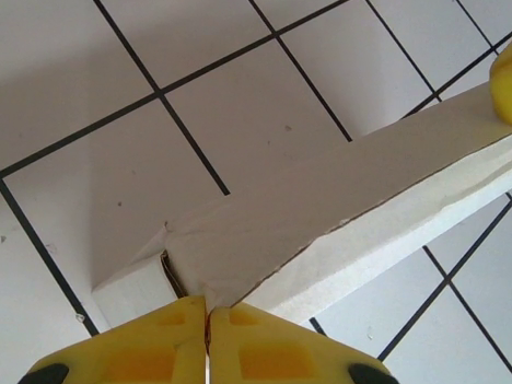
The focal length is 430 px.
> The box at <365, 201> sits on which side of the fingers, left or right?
Right
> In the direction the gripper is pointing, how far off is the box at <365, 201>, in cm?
2.0cm
